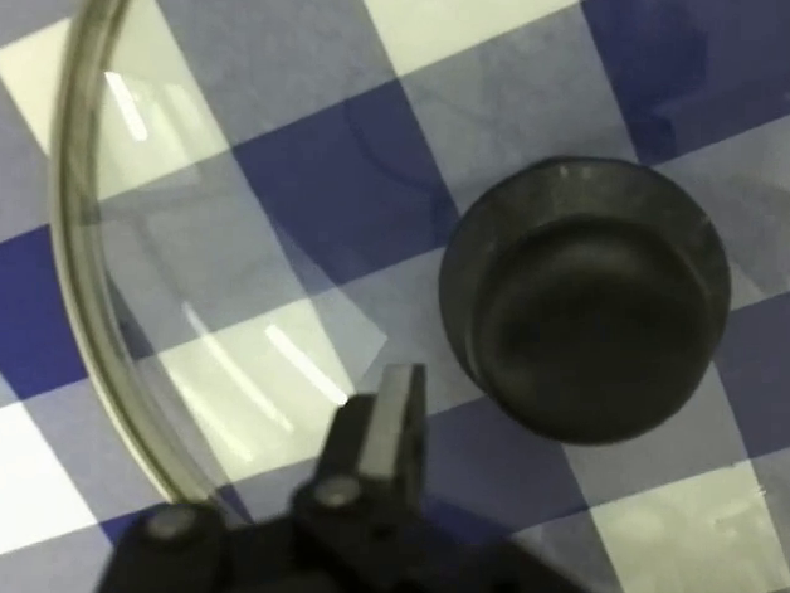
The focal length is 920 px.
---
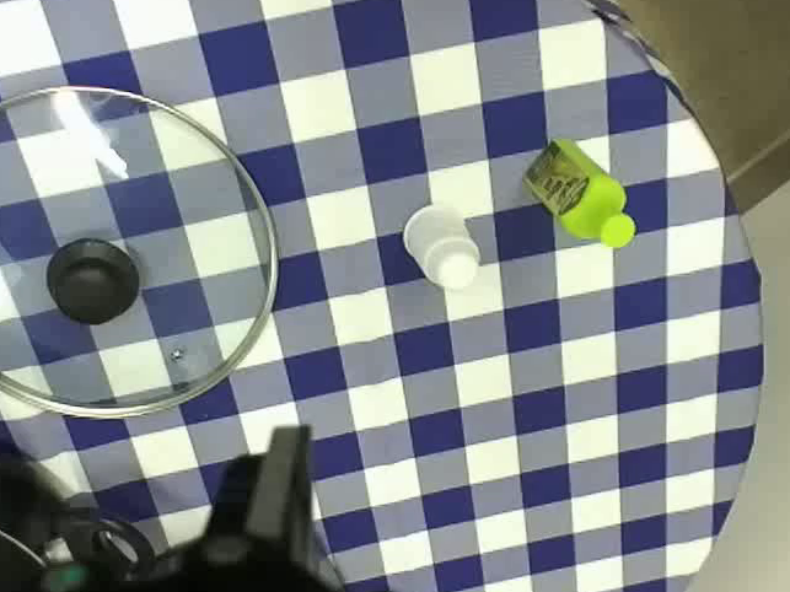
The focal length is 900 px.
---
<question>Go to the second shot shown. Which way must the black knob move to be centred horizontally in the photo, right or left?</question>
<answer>right</answer>
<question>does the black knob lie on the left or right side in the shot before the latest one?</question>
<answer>right</answer>
